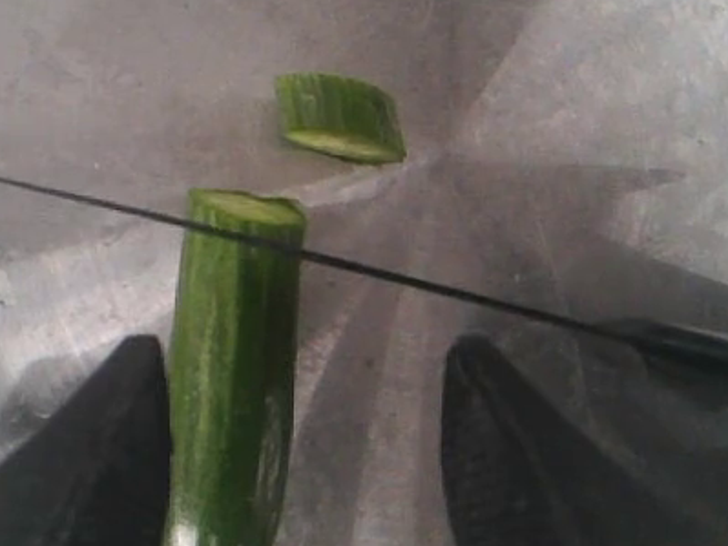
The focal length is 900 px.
Query: Suppose the image is cut in two down the middle and only the left piece is saved. Is the part of the plate at pixel [665, 39] in the saved piece?
a: yes
b: no
Result: b: no
Query: Working up from the photo's lower edge, would the dark green vegetable at pixel [230, 404] be met later than the knife at pixel [446, 291]?
a: no
b: yes
Result: a: no
Query: After turning the printed photo 360 degrees, which side of the dark green vegetable at pixel [230, 404] is the knife at pixel [446, 291] on, left or right?
a: right
b: left
Result: a: right
Query: Scanning the photo from top to bottom, do you reach the dark green vegetable at pixel [230, 404] after the knife at pixel [446, 291]?
a: no
b: yes
Result: b: yes
Query: Viewed from the camera, which direction does the knife at pixel [446, 291] move if it trades places with the dark green vegetable at pixel [230, 404]: left or right?
a: right
b: left
Result: b: left
Query: Which image half, right or left, should the arm drop a lid in so it is on the other side from the part of the plate at pixel [665, 39]?
a: right
b: left
Result: b: left
